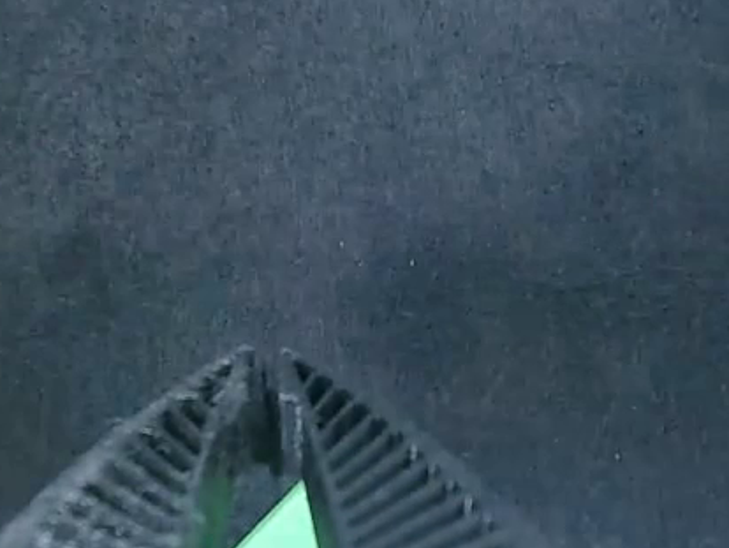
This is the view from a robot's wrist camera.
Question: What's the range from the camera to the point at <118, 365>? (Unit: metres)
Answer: Roughly 0.160 m from the viewpoint.

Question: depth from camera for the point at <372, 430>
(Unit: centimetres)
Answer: Somewhere near 11.1 cm.

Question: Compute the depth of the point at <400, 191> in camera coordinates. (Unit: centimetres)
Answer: I'd estimate 16.3 cm.

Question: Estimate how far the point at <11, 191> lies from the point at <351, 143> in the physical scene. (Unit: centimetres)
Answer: approx 7.1 cm

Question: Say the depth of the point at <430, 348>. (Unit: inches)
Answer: It's roughly 6.3 in from the lens.

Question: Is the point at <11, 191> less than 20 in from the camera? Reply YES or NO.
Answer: YES

